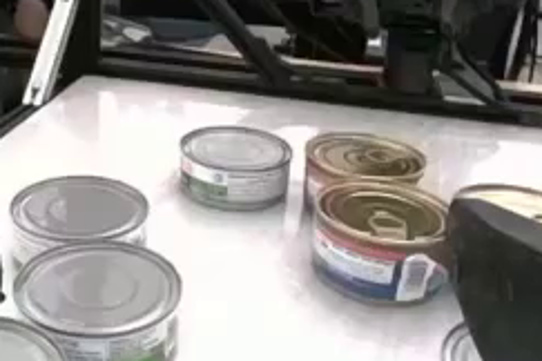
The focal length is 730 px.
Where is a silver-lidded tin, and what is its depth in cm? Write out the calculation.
Position in the image: (99, 288)
Edge pixels: (23, 316), (175, 316)
Size in pixels = 175 - 23 = 152 px
True size ≈ 7.2 cm
Distance = focal length · true size / size in pixels = 730 · 7.2 / 152 = 34.6 cm
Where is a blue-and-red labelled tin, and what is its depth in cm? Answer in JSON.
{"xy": [382, 221], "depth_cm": 42.4}
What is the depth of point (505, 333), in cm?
9.4
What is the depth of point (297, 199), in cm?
54.3
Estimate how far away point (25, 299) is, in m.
0.35
